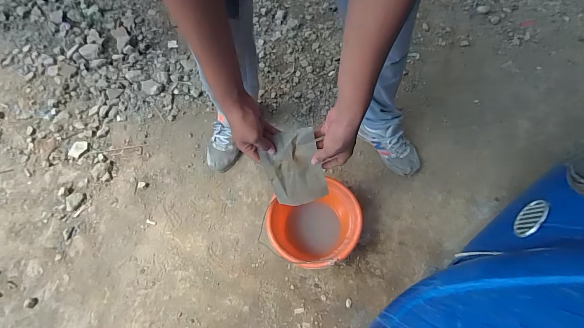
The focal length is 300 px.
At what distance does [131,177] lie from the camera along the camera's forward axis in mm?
1001

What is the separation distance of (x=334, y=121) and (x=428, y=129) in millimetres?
688

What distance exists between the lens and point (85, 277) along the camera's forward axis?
894 millimetres

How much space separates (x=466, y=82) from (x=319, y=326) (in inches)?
38.94

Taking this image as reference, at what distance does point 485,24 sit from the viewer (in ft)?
3.974

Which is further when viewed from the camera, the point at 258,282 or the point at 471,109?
the point at 471,109

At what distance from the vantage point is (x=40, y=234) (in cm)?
93.7

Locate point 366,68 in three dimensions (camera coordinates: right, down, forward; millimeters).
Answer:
(101, -130, 407)

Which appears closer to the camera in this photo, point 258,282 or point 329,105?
point 258,282

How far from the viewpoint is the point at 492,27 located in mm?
1203

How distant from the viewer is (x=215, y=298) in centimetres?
86.6

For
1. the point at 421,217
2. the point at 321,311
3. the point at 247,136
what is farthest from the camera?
the point at 421,217

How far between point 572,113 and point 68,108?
180.9 centimetres

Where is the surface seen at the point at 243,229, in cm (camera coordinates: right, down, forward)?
(-15.0, 20.2, 92.9)

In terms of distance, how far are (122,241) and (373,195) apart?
0.798 metres

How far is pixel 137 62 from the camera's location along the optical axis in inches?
46.02

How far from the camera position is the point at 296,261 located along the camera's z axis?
74.0 cm

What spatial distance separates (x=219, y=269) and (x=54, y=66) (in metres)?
1.033

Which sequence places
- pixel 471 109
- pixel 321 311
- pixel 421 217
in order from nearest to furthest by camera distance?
pixel 321 311 → pixel 421 217 → pixel 471 109

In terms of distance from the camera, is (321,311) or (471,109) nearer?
(321,311)

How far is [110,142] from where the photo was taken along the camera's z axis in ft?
3.454

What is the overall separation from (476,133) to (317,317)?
803 mm

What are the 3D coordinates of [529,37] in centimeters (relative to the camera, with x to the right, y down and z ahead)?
(92.6, -49.4, 116.7)
